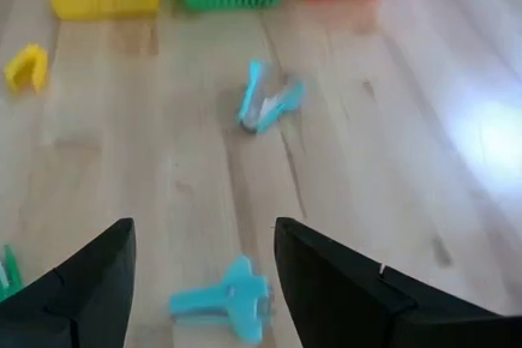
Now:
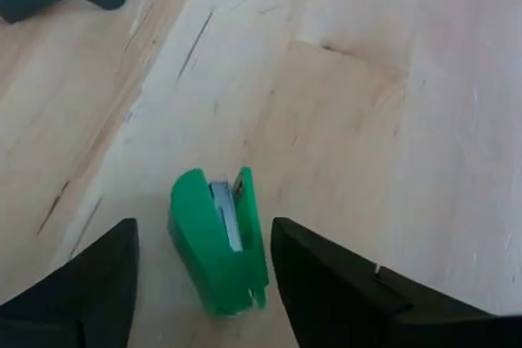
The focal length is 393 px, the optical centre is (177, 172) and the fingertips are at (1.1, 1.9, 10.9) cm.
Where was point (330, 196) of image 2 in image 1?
[70, 229]
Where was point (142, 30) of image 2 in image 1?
out of view
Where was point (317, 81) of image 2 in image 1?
[54, 164]
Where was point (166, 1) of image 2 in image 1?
out of view
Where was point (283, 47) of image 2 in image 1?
[32, 151]
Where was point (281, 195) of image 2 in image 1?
[44, 239]
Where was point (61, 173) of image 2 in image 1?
out of view
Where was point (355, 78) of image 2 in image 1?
[75, 157]
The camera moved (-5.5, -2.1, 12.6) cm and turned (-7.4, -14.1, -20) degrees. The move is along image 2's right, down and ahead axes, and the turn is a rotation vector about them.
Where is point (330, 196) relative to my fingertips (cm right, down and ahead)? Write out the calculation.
Match in image 1: (70, 229)
Lens distortion: small
With the camera's turn undone = (70, 229) rotated by (7.4, 14.1, 20) degrees = (164, 156)
Disparity in x = 164 - 330 = -166 px
Pixels from centre = 164 - 177 = -13 px
Depth = (focal length * move right - pixels from centre * move ahead) / disparity = (393 * (-5.5) - (-13) * 12.6) / (-166) = (-2161.5 - (-163.8)) / (-166) = -1997.7 / (-166) = 12.0 cm
Right of the camera = (x - centre x) * depth / focal length = (330 - 177) * 12.0 / 393 = 4.7 cm
Down from the camera = (y - centre y) * depth / focal length = (196 - 172) * 12.0 / 393 = 0.7 cm
From the fingertips = (right, down, depth) - fingertips = (4.7, 0.7, 12.0) - (1.1, 1.9, 10.9) = (3.6, -1.2, 1.1) cm
Is that point where the fingertips would close? maybe
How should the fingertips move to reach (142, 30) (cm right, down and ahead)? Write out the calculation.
Match in image 1: out of view, so can't triangulate
Depth by eye ~ 14.9 cm
Right of the camera = (x - centre x) * depth / focal length = (142 - 177) * 14.9 / 393 = -1.3 cm
Down from the camera = (y - centre y) * depth / focal length = (30 - 172) * 14.9 / 393 = -5.4 cm
From the fingertips = (right, down, depth) - fingertips = (-1.3, -5.4, 14.9) - (1.1, 1.9, 10.9) = (-2.4, -7.3, 4.0) cm
Is that point where the fingertips would close? no
